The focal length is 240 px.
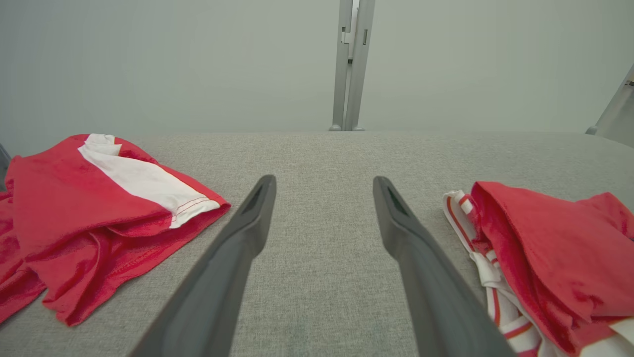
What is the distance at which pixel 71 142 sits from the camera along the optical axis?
27.3 centimetres

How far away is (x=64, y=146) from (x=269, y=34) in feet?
1.59

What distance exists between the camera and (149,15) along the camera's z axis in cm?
54.1

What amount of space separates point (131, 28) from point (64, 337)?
0.65 meters

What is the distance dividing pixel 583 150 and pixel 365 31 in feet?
1.66

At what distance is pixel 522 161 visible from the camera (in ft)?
1.12

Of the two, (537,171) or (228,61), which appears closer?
(537,171)

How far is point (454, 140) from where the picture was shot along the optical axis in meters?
0.41

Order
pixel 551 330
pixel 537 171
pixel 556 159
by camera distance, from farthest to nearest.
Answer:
pixel 556 159 → pixel 537 171 → pixel 551 330

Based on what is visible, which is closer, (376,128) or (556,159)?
(556,159)

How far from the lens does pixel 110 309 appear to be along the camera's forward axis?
16.3 centimetres

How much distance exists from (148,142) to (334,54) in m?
0.49

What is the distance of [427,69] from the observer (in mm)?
674

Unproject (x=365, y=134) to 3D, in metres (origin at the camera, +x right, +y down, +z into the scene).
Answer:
(0.085, -0.063, 0.421)

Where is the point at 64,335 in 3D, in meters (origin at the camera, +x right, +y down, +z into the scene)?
(-0.166, 0.110, 0.148)

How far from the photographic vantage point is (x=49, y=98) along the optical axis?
60.6 cm

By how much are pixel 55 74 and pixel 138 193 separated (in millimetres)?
661

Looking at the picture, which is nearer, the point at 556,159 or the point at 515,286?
the point at 515,286

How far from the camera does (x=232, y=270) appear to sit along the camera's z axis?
0.215 ft

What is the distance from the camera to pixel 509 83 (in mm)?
720

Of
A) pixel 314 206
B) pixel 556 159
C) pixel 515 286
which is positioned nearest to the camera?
pixel 515 286

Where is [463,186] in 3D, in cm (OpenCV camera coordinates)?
(17.2, 1.9, 28.1)

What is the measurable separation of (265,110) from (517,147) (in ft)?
1.93
